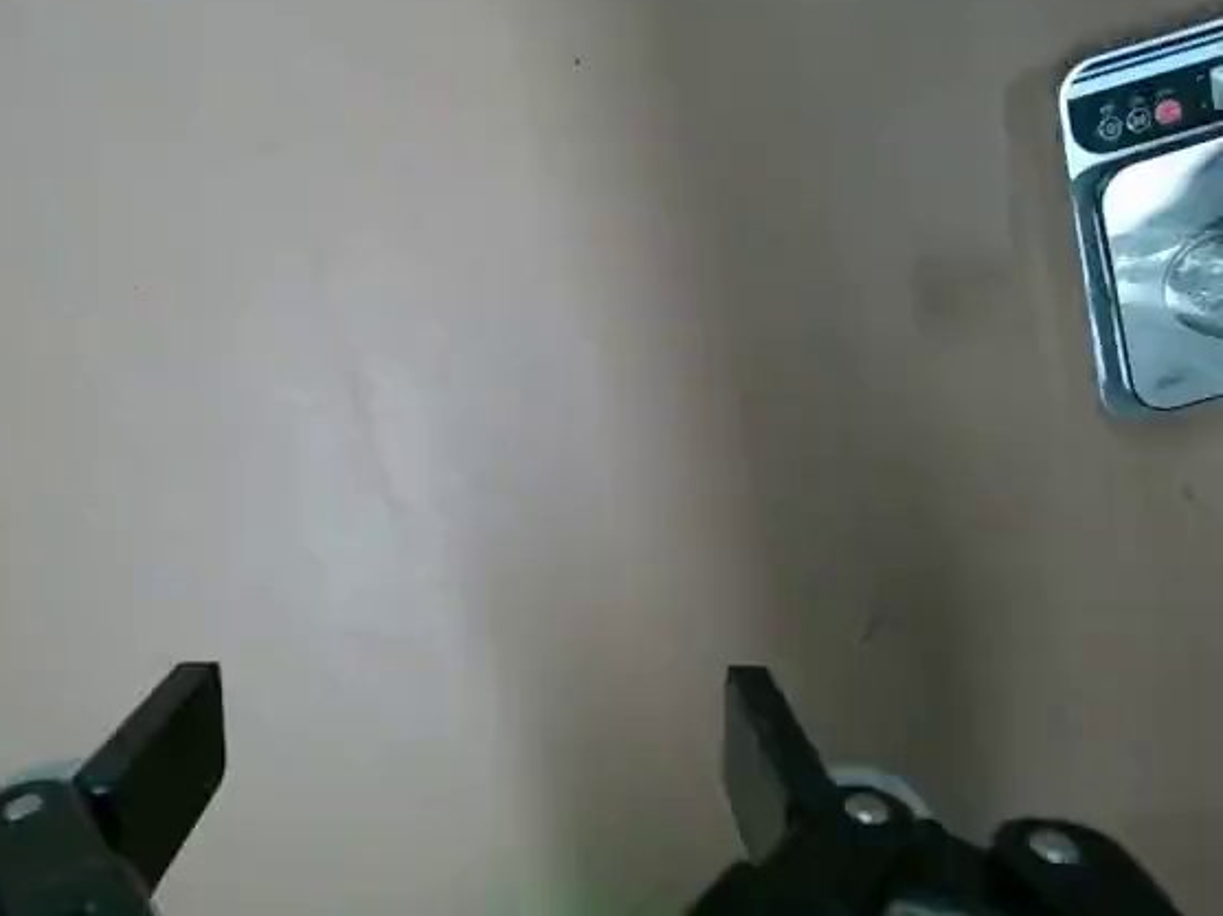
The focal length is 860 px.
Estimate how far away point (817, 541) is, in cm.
53.7
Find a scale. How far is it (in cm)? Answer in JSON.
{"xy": [1142, 104], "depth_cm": 44.9}
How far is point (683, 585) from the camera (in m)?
0.549
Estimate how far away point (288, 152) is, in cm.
50.2
